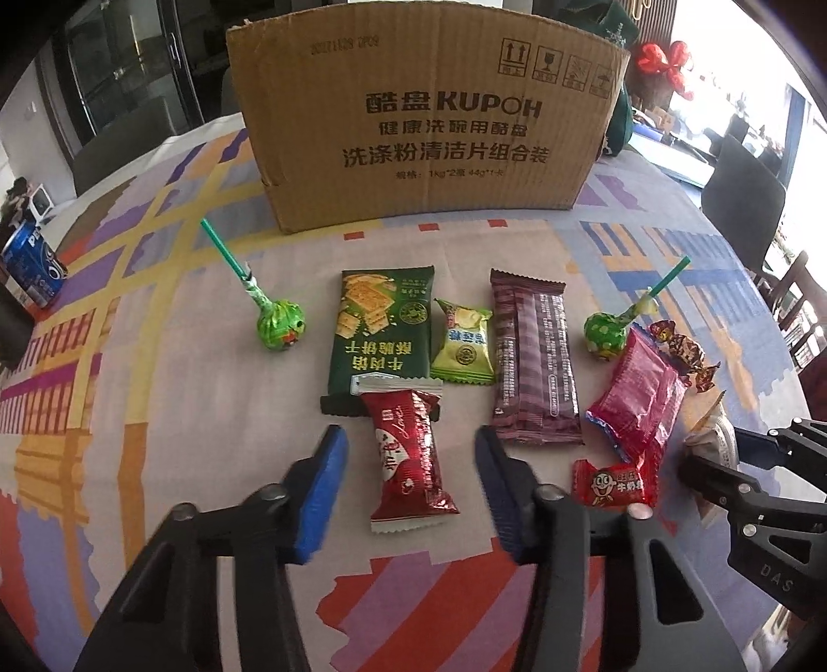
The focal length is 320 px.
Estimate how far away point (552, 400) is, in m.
0.14
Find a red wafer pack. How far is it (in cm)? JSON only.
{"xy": [414, 500], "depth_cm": 10.8}
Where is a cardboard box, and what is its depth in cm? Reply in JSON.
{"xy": [374, 108], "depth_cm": 13.2}
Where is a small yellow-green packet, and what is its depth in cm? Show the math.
Position in the image: (463, 360)
Opposite edges: (462, 382), (468, 308)
Size in pixels = sqrt((468 - 462)**2 + (382 - 308)**2) = 74 px
Physical size ~ 3.6 cm
Depth = focal length * physical size / size in pixels = 320 * 3.6 / 74 = 15.6 cm
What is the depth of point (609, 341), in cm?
14.0
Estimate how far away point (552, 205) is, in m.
0.21
